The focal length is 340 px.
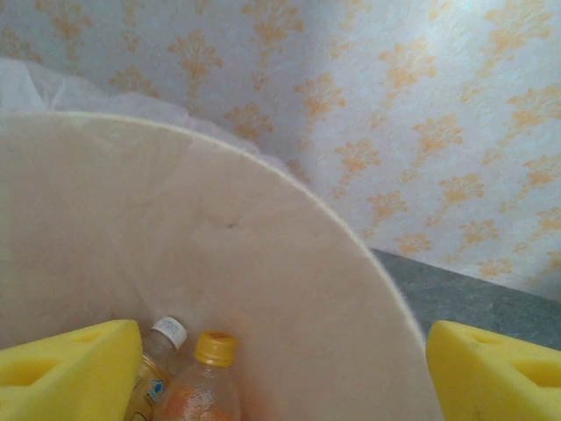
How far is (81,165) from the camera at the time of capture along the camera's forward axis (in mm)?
178

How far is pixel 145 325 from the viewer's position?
0.306 metres

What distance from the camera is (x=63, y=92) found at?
0.524ft

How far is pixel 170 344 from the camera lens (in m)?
0.300

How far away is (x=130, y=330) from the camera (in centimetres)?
8.7

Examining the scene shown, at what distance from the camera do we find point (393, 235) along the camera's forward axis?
0.525 m

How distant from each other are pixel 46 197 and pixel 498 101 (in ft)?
1.322

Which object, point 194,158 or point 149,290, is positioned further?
point 149,290

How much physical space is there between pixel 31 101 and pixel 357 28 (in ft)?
0.917

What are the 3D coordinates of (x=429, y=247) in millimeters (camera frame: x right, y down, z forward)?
(227, 62, 531)

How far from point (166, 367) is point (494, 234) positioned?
462 mm

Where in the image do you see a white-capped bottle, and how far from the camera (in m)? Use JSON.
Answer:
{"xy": [163, 344], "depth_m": 0.297}

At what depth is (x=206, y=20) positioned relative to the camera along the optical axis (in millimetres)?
340

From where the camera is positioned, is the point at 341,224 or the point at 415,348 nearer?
the point at 415,348

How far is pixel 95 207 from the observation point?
0.199 metres

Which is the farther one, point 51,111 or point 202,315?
point 202,315

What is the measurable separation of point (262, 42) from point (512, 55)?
240mm

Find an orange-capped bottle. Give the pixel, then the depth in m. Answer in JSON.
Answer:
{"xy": [210, 386], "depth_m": 0.241}

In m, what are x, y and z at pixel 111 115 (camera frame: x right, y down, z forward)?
(-0.083, -0.045, 0.165)
